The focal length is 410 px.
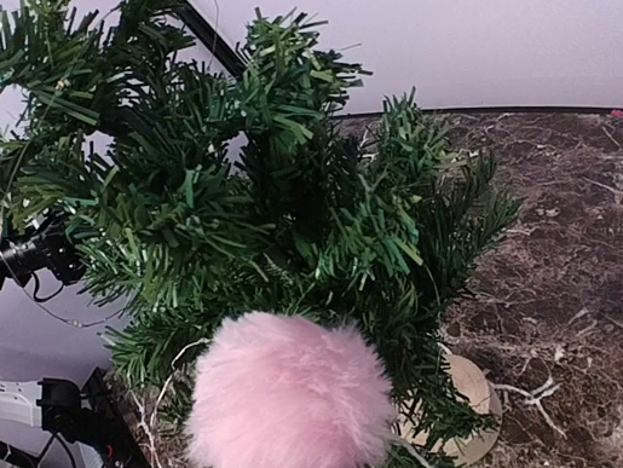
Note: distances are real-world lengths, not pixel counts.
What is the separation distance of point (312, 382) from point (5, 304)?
826 millimetres

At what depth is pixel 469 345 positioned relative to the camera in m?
0.384

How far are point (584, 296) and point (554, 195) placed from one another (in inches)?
5.32

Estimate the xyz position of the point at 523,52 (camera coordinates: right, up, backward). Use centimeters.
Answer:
(29.2, 24.5, -48.0)

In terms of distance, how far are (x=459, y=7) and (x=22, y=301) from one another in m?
0.904

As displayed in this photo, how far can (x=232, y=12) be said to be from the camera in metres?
0.743

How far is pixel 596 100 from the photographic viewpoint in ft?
1.513

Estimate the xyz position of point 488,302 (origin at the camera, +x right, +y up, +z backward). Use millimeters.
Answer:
(183, -71, -400)

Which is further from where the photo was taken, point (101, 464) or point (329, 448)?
point (101, 464)

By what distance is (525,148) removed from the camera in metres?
0.487

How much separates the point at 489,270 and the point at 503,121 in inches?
9.64

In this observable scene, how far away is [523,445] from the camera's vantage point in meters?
0.292

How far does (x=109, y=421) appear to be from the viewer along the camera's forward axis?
1.993 feet

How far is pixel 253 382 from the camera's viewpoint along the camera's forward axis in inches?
3.24

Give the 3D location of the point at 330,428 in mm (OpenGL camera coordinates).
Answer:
(4, -39, -76)

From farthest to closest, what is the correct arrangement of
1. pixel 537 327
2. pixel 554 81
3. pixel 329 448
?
pixel 554 81 → pixel 537 327 → pixel 329 448

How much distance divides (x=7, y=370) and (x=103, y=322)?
24.2cm

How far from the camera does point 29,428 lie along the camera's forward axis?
0.689m

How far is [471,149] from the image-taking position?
546 millimetres

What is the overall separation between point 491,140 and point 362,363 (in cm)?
52.8

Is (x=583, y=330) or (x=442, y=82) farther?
(x=442, y=82)

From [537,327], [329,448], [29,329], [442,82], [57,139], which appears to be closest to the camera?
[329,448]

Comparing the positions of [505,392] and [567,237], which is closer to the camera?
[505,392]
